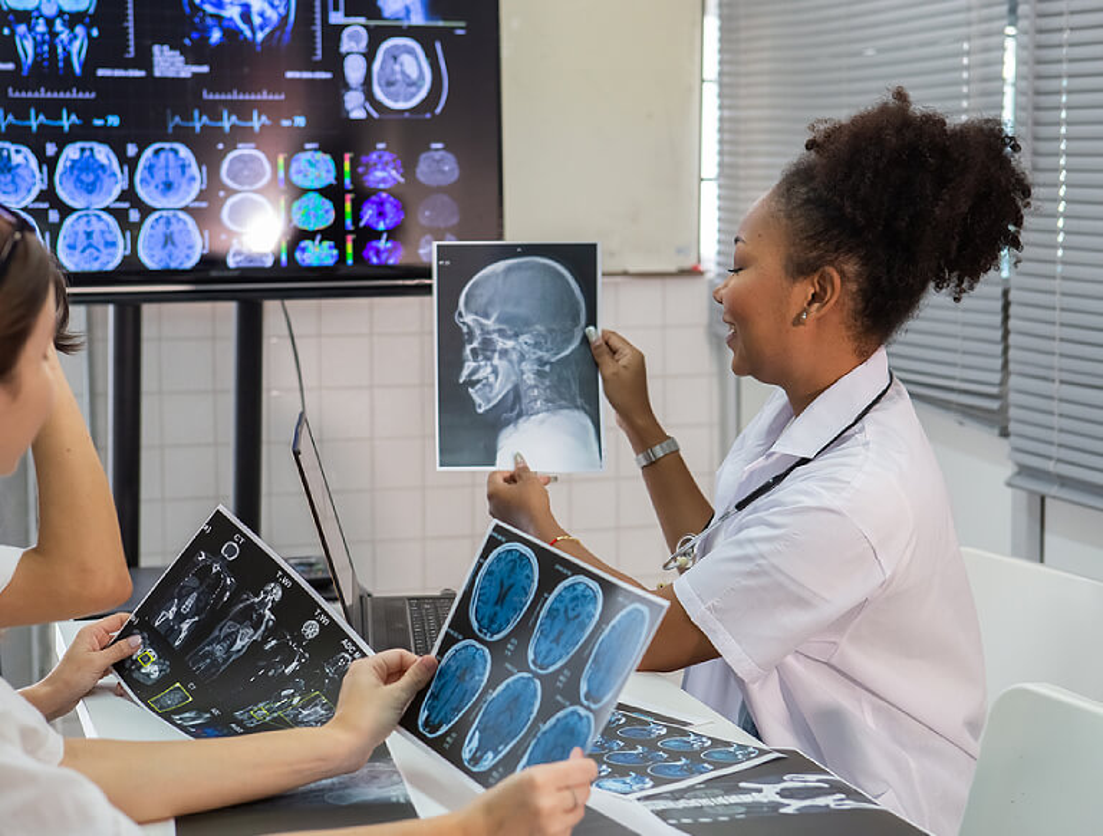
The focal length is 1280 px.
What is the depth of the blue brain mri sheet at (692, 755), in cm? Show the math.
Edges: (616, 707), (782, 757)
Physical size ≈ 19.7 cm
Size in pixels = √((782 - 616)² + (757 - 707)²) = 173 px
Distance from the camera = focal length · physical size / size in pixels = 1280 · 19.7 / 173 = 145.8 cm
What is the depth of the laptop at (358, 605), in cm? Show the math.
Edges: (291, 447), (441, 628)
Physical size ≈ 36.9 cm
Size in pixels = √((441 - 291)² + (628 - 447)²) = 235 px
Distance from the camera = focal length · physical size / size in pixels = 1280 · 36.9 / 235 = 201.0 cm
